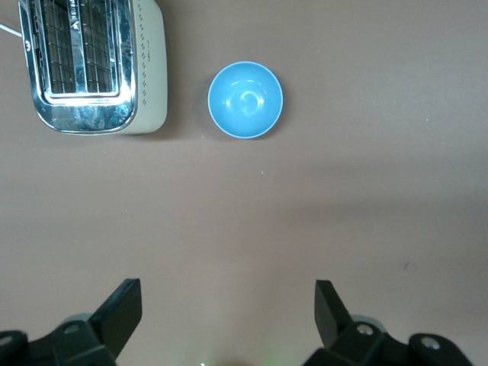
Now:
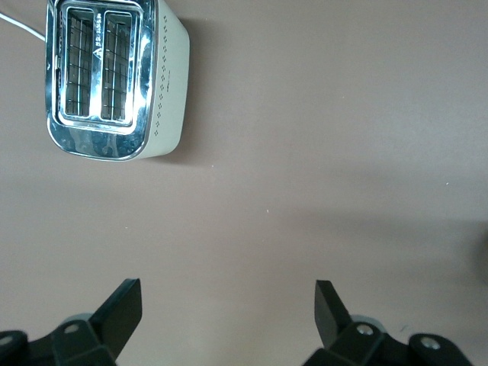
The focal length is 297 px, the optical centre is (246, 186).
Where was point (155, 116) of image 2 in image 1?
[141, 84]
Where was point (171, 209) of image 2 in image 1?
[167, 185]
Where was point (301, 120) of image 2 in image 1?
[281, 79]
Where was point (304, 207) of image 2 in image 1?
[296, 163]
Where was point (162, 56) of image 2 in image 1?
[139, 25]
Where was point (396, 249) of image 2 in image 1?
[387, 191]
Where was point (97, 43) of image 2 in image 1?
[74, 17]
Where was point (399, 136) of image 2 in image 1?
[376, 82]
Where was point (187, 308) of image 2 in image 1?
[197, 280]
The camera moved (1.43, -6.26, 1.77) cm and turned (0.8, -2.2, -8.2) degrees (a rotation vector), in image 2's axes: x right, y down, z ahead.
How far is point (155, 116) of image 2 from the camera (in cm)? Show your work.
In image 1: (141, 84)
Lens distortion: small
Corrected for the turn = (141, 84) rotated by (-0.8, 2.2, 8.2) degrees = (169, 77)
Disparity in y = 77 − 116 = -39 px
Pixels from centre = 77 − 186 = -109 px
Depth = (focal length × move down − pixels from centre × move ahead) / disparity = (297 × (-6.26) − (-109) × 1.77) / (-39) = (-1859.22 − (-192.93)) / (-39) = -1666.29 / (-39) = 42.7 cm
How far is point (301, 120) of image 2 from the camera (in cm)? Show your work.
In image 1: (281, 79)
Lens distortion: small
Corrected for the turn = (281, 79) rotated by (-0.8, 2.2, 8.2) degrees = (307, 90)
Disparity in y = 90 − 120 = -30 px
Pixels from centre = 90 − 186 = -96 px
Depth = (focal length × move down − pixels from centre × move ahead) / disparity = (297 × (-6.26) − (-96) × 1.77) / (-30) = (-1859.22 − (-169.92)) / (-30) = -1689.3 / (-30) = 56.3 cm
